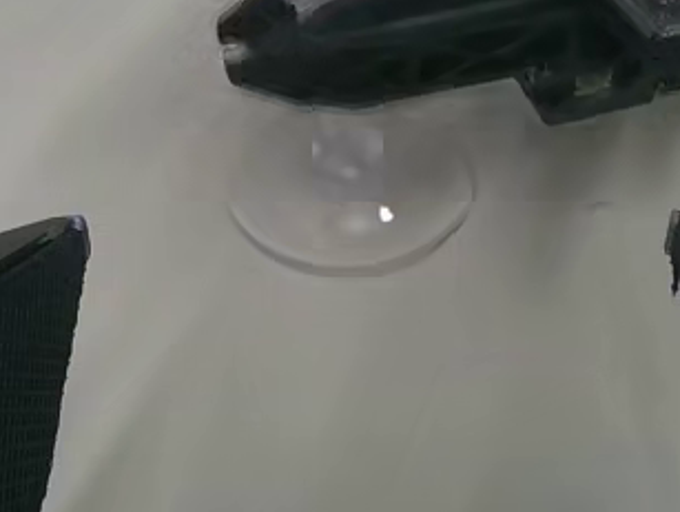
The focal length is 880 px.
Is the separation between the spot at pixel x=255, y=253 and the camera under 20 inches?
yes
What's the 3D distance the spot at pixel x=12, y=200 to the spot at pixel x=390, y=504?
Between the spot at pixel x=12, y=200 and the spot at pixel x=390, y=504, the distance is 5.2 inches.
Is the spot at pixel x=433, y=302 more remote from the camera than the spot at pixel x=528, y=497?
yes
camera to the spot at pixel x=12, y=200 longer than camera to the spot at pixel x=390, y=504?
yes
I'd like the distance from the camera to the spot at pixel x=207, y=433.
The image puts the spot at pixel x=207, y=433 at a depth of 7.5 inches.
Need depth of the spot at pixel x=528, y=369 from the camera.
The distance from the camera to the spot at pixel x=528, y=369 is 7.9 inches.
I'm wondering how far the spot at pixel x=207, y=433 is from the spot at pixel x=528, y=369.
The vector from the spot at pixel x=528, y=369 to the spot at pixel x=207, y=433 has a length of 2.9 inches.
